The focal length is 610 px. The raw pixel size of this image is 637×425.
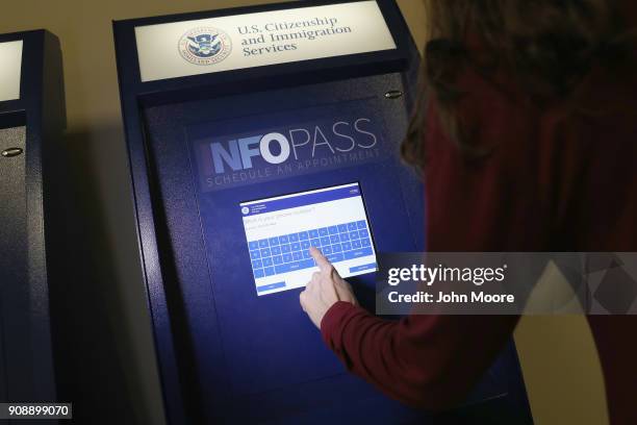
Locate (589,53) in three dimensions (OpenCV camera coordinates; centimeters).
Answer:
(30, -18, 68)

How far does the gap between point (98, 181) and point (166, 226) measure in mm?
638

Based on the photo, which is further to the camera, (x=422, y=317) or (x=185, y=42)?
(x=185, y=42)

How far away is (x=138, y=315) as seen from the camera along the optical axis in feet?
5.93

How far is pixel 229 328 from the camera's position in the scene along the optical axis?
4.16 feet

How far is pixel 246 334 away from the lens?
4.16ft

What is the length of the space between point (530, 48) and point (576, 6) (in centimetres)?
7

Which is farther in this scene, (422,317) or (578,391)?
(578,391)

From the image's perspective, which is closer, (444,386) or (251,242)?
(444,386)

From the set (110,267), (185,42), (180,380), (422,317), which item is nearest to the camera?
(422,317)

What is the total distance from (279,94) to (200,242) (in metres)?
0.40

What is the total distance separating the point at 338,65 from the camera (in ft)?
4.60

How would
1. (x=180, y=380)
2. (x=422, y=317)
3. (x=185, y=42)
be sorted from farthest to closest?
(x=185, y=42)
(x=180, y=380)
(x=422, y=317)

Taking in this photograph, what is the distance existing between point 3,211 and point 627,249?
116cm

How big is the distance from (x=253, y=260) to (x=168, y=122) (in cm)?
37

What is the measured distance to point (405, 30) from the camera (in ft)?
4.85

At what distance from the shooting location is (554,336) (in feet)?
6.75

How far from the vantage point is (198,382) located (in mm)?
1227

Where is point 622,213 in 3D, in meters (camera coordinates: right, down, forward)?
(0.36, 0.00, 0.72)

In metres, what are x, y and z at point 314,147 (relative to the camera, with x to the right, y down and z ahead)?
(-0.01, -0.15, 1.41)

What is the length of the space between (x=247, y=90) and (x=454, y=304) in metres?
0.81

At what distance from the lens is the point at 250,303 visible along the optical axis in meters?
1.29

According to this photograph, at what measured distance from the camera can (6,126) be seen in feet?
4.34
